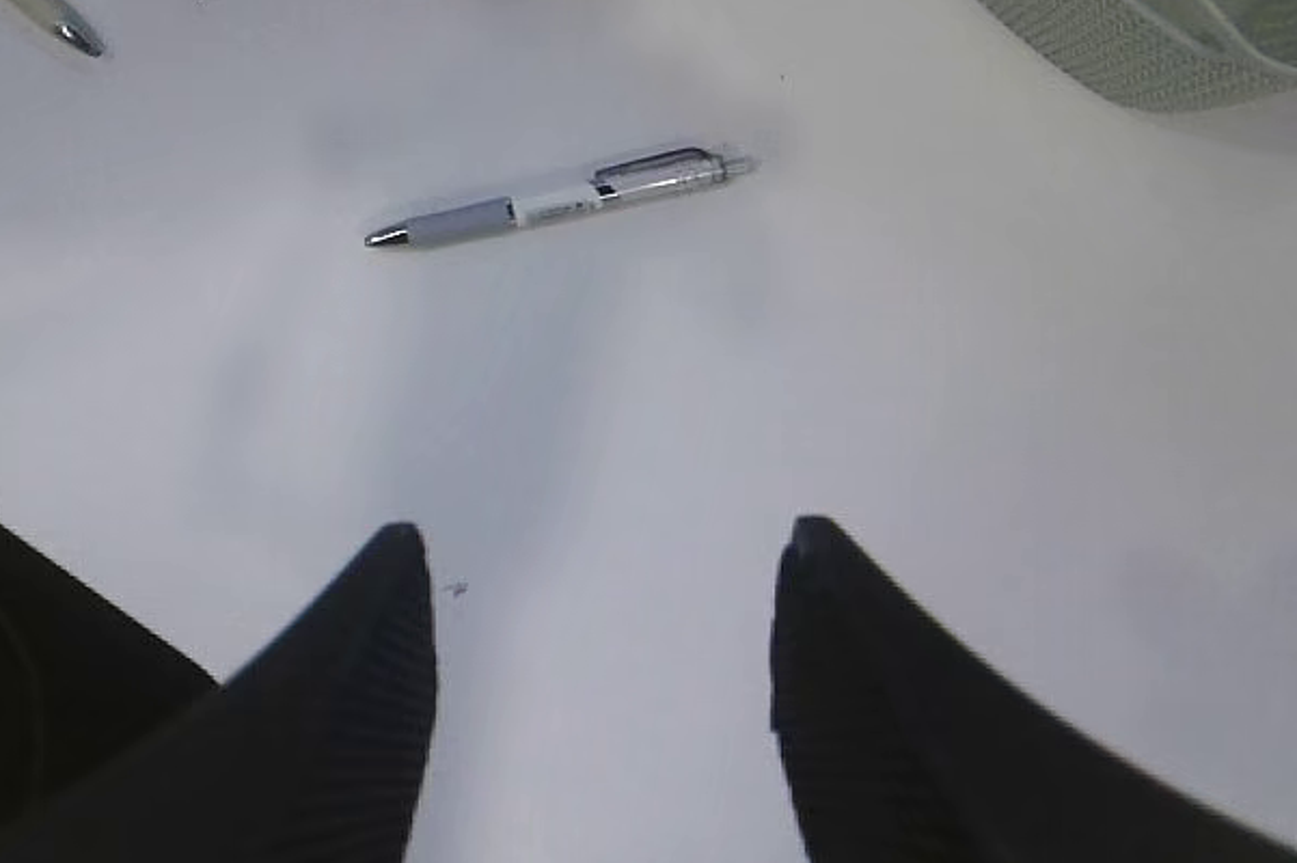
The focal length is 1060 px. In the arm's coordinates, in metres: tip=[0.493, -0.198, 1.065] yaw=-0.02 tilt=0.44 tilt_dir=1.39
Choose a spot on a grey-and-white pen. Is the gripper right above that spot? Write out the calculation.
Grey-and-white pen: at (560, 197)
Spot straight below the gripper: (530, 404)
Offset right in the picture ≈ 0.011 m
Offset up in the picture ≈ 0.077 m
Picture right, in the arm's axes = (cos(yaw), sin(yaw)) = (cos(-0.02), sin(-0.02)) = (1.000, -0.020)
Picture up, in the arm's axes = (-sin(yaw), cos(yaw)) = (0.020, 1.000)
Move = offset right × picture right + offset up × picture up = 0.011 × (1.000, -0.020) + 0.077 × (0.020, 1.000) = (0.013, 0.077) m
Target = tip + move = (0.493, -0.198) + (0.013, 0.077) = (0.506, -0.121) m
Length of the move = √(0.013² + 0.077²) = 0.078 m
Lined up (within 0.02 m)? 0.078 ≥ 0.02, so no
